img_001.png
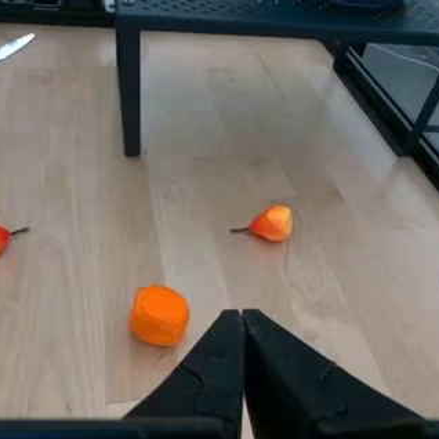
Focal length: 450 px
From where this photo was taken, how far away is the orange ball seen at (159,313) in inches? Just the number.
11.3
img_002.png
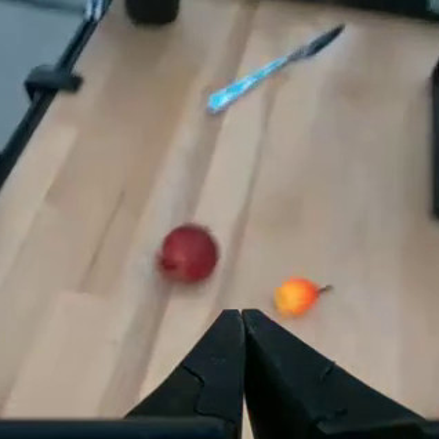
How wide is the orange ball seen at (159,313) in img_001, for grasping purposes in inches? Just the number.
1.5
